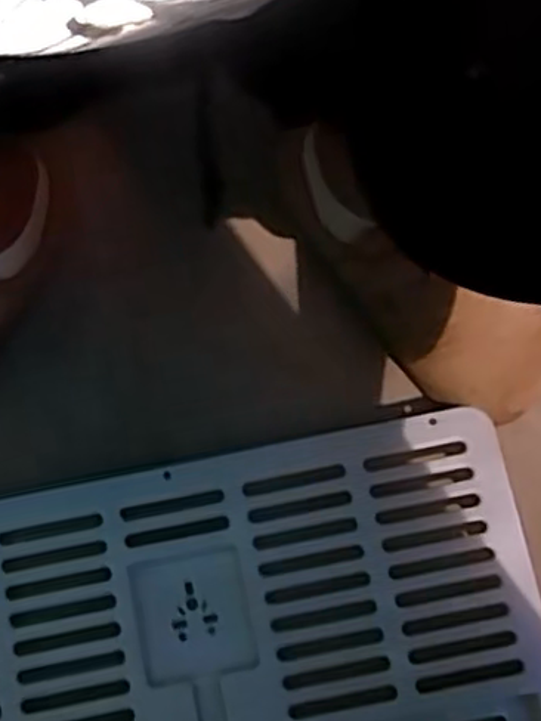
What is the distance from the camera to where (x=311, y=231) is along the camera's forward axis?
0.642 m

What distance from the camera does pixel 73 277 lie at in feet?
2.060

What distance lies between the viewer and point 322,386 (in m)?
0.608

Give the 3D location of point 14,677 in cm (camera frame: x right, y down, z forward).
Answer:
(-15.9, 19.6, 51.2)

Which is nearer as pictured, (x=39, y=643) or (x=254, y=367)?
(x=39, y=643)

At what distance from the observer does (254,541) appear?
54.8cm

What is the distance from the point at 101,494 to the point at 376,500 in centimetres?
17.9

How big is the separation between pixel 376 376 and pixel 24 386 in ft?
0.797

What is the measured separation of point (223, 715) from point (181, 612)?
7.1 centimetres

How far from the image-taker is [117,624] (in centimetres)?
52.7

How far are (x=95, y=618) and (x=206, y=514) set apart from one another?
96mm

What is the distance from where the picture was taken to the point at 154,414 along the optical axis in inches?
23.40

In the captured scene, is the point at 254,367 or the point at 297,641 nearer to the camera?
the point at 297,641

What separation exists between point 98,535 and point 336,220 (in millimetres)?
250

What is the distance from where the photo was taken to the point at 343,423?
23.40 inches

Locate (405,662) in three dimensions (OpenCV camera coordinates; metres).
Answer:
(0.085, 0.188, 0.530)

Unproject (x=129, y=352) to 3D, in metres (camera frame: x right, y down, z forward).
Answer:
(-0.099, -0.005, 0.614)

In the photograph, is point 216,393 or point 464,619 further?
point 216,393

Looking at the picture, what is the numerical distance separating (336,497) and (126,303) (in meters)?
0.204

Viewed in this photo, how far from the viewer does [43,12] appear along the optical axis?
248mm

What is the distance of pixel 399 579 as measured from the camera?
0.548 m
